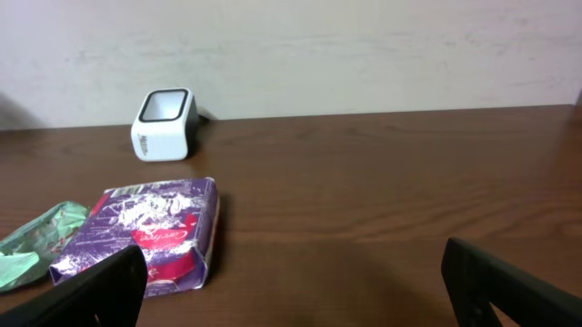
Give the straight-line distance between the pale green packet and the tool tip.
about 31.2 centimetres

